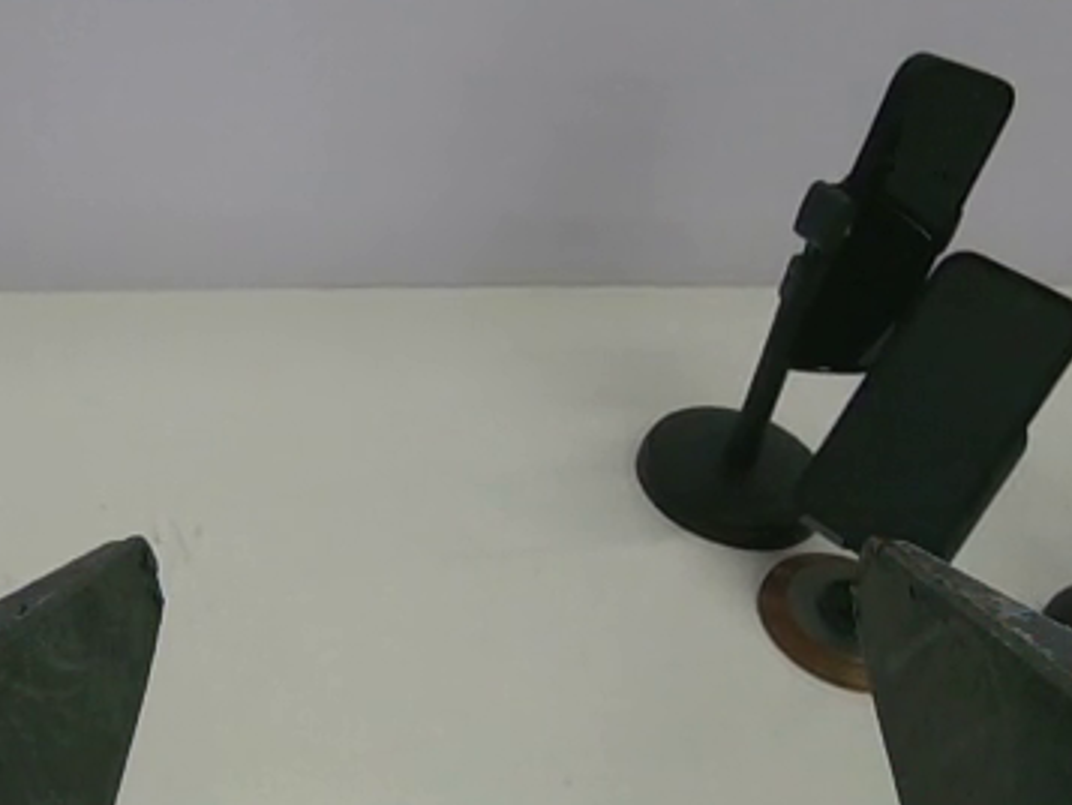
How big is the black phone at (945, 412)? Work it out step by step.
Real size ≈ 14.7 cm
Opposite edges: (859, 549), (1029, 280)
Size in the image = √((1029 − 859)² + (549 − 280)²) = 318 px
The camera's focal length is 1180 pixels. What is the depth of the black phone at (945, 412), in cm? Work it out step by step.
Depth = focal length × real size / size in the image = 1180 × 14.7 / 318 = 54.5 cm
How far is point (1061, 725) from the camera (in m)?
0.094
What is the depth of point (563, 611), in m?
0.590
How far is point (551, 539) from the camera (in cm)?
63.0
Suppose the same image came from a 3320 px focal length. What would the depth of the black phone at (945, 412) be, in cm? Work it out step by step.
Depth = focal length × real size / size in the image = 3320 × 14.7 / 318 = 153.5 cm
